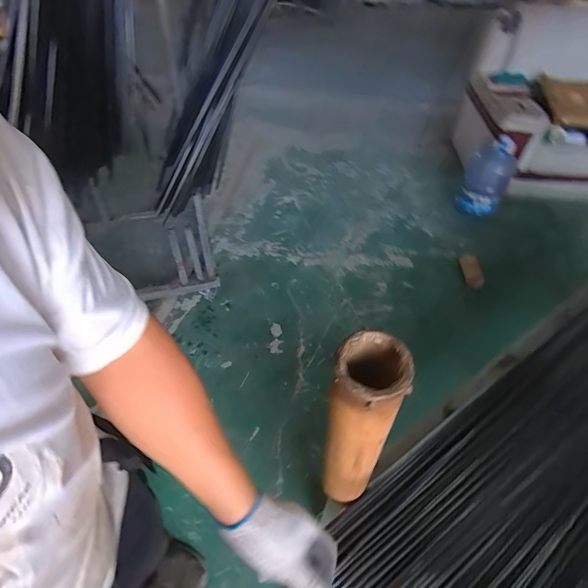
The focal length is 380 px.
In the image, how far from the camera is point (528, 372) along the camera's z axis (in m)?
0.994

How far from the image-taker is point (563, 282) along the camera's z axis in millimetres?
1796

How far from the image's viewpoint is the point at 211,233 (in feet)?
7.343

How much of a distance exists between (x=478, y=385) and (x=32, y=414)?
1.066 metres

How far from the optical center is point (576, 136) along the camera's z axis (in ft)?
6.878

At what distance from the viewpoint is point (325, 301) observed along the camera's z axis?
187.8 centimetres

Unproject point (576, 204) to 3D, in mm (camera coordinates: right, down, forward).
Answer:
(1659, -524, 2214)

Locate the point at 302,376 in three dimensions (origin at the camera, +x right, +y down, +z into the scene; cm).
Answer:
(3.5, 34.3, 157.1)

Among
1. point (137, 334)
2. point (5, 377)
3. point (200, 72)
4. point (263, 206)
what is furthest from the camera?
point (263, 206)

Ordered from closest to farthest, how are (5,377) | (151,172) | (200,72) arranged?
1. (5,377)
2. (200,72)
3. (151,172)

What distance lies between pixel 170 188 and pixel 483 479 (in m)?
1.163

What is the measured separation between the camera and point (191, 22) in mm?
1490

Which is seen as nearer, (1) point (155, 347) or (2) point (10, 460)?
(2) point (10, 460)

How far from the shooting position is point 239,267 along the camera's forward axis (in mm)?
1997

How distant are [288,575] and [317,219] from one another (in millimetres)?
1967

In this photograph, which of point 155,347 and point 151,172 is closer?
point 155,347

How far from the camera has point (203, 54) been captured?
153.1 centimetres

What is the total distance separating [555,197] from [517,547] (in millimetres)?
2119

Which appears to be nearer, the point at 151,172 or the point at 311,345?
the point at 311,345

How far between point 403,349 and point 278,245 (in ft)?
5.647

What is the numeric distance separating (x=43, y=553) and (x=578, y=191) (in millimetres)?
2739

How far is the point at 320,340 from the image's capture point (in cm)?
168.0

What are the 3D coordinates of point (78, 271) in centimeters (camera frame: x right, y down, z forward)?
(-16.8, -1.8, 29.3)
